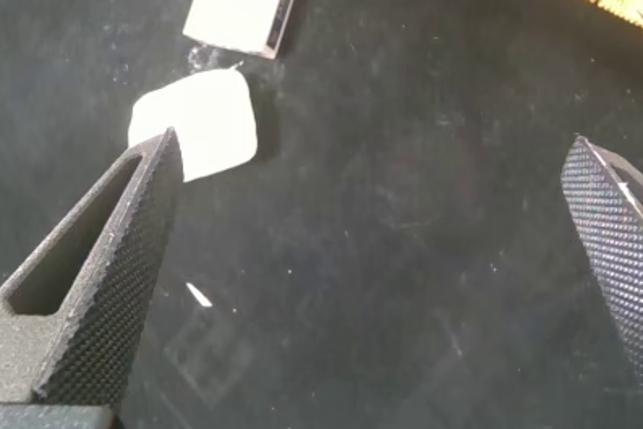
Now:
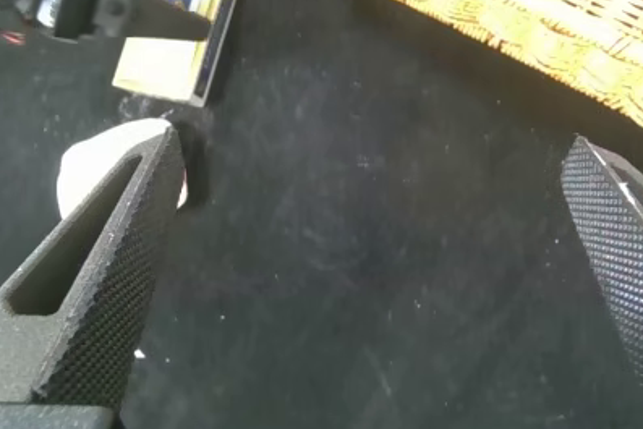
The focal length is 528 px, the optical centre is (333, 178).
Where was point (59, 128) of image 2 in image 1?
[128, 78]
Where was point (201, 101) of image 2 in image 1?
[273, 52]
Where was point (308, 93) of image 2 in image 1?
[385, 46]
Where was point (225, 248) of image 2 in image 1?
[295, 202]
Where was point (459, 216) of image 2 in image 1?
[542, 179]
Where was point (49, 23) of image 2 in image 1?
moved
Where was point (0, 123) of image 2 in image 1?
[71, 71]
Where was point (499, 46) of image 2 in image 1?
out of view
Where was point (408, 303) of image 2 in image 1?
[484, 267]
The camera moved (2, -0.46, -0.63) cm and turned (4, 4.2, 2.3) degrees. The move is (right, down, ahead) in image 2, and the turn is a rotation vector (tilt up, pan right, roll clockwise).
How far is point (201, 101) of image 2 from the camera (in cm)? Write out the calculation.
In image 1: (273, 52)
Lens distortion: small
Corrected for the turn = (273, 52) rotated by (-4, -4.2, -2.3) degrees = (230, 92)
Parallax in x = 230 - 201 = 29 px
Pixels from centre = 230 - 333 = -103 px
Depth = (focal length * move right - pixels from centre * move ahead) / parallax = (528 * 2 - (-103) * (-0.63)) / 29 = (1056 - 64.89) / 29 = 991.11 / 29 = 34.2 cm
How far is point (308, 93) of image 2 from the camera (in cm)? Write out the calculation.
In image 1: (385, 46)
Lens distortion: small
Corrected for the turn = (385, 46) rotated by (-4, -4.2, -2.3) degrees = (341, 84)
Parallax in x = 341 - 308 = 33 px
Pixels from centre = 341 - 333 = 8 px
Depth = (focal length * move right - pixels from centre * move ahead) / parallax = (528 * 2 - 8 * (-0.63)) / 33 = (1056 - (-5.04)) / 33 = 1061.04 / 33 = 32.2 cm
